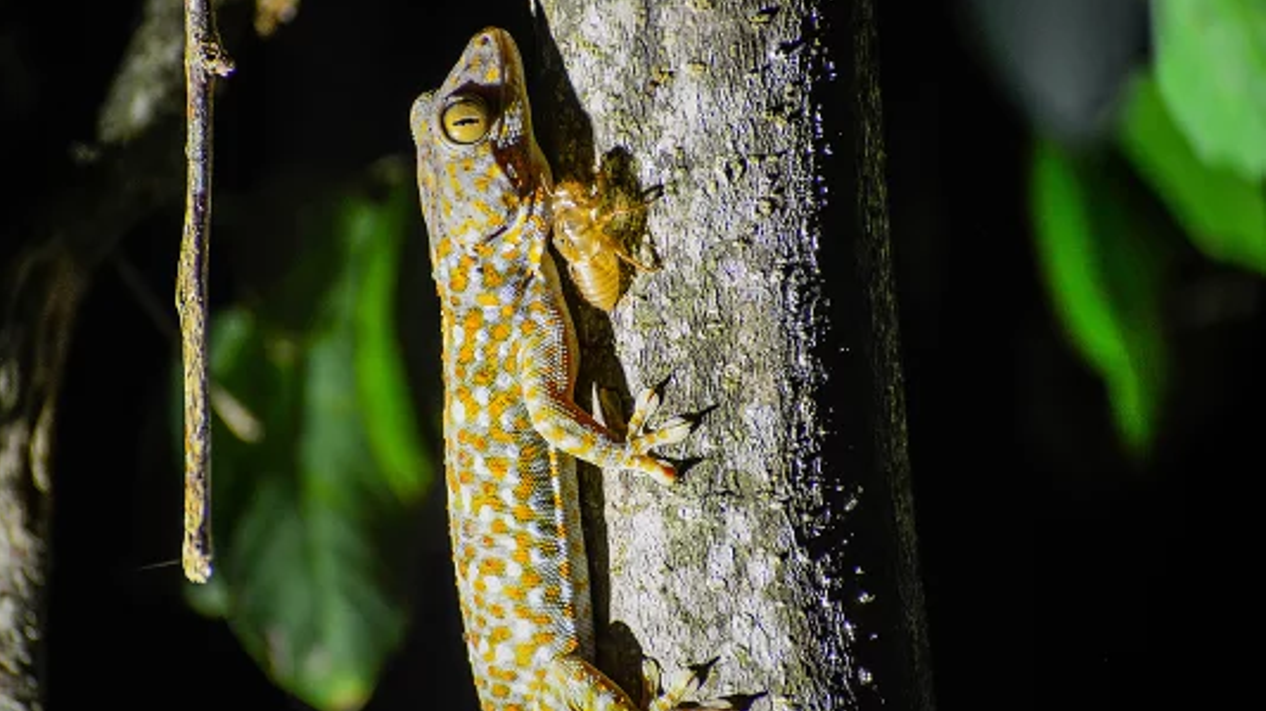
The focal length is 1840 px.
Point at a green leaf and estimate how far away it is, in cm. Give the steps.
Position in the image: (321, 463)
Edge pixels: (307, 700), (340, 197)
Size in pixels = √((340 − 307)² + (700 − 197)²) = 504 px
Physical size ≈ 11.5 cm
Distance = focal length × physical size / size in pixels = 1840 × 11.5 / 504 = 42.0 cm
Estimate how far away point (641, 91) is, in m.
0.316
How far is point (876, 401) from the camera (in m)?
0.321
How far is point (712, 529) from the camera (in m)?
0.316
